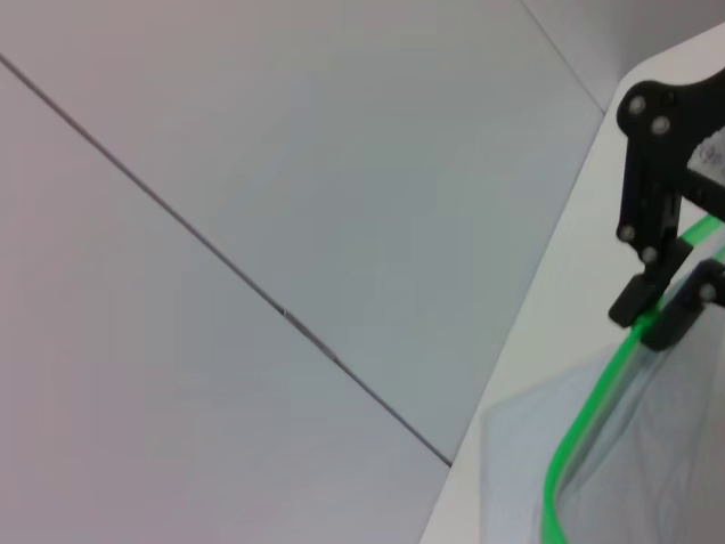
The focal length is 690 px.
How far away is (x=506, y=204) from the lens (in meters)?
0.573

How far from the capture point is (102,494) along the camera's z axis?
0.336m

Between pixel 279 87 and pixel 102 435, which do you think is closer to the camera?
pixel 102 435

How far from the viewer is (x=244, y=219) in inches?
16.13

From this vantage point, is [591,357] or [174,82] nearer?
[174,82]

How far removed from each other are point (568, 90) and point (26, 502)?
1.851 ft

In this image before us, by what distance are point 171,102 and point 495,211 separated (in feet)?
0.907

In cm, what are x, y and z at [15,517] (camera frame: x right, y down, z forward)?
(-15.5, 11.0, 31.1)

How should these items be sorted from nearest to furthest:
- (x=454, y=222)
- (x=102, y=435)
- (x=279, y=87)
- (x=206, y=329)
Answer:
(x=102, y=435) < (x=206, y=329) < (x=279, y=87) < (x=454, y=222)

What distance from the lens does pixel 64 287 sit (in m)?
0.341

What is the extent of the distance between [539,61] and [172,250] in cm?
41.6

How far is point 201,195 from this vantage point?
0.395 m

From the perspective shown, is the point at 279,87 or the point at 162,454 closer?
the point at 162,454

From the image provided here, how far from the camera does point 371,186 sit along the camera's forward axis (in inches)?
18.83

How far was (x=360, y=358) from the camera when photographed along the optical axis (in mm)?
446

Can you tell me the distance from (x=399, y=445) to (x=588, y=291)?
180 mm

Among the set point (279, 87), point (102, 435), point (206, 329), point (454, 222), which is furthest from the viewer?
point (454, 222)

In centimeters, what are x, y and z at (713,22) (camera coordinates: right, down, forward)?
(39.1, -27.9, 78.7)

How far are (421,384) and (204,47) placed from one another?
0.257 meters

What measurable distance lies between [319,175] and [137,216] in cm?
12.7

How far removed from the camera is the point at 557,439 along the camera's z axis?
0.423m

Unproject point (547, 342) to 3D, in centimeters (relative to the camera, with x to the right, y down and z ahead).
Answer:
(13.2, 5.1, 50.0)

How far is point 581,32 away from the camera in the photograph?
69.8 centimetres
